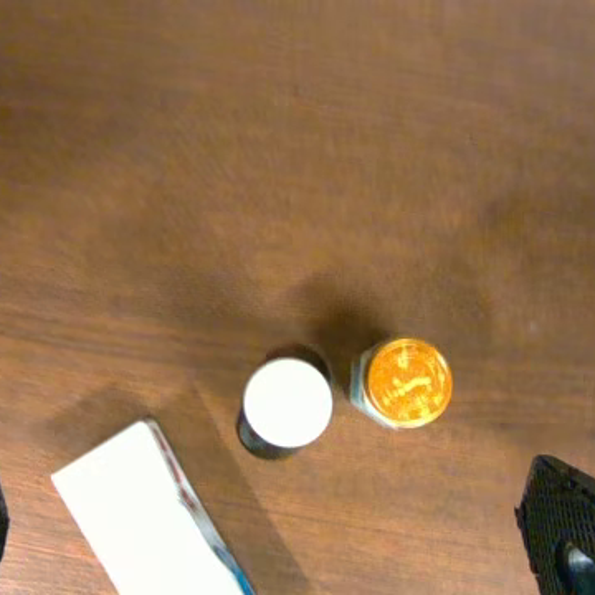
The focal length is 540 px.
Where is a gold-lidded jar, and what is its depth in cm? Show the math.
Pixel: (404, 379)
Opposite edges: (401, 337), (401, 427)
Size in the image = 427 - 337 = 90 px
True size: about 4.0 cm
Depth = focal length * true size / size in the image = 540 * 4.0 / 90 = 24.0 cm
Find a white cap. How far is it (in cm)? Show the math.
Pixel: (286, 390)
Opposite edges: (243, 403), (331, 403)
Size in the image = 331 - 243 = 88 px
True size: about 3.0 cm
Depth = focal length * true size / size in the image = 540 * 3.0 / 88 = 18.4 cm
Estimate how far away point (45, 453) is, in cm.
28.7
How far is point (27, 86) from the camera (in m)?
0.332
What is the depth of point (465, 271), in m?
0.307
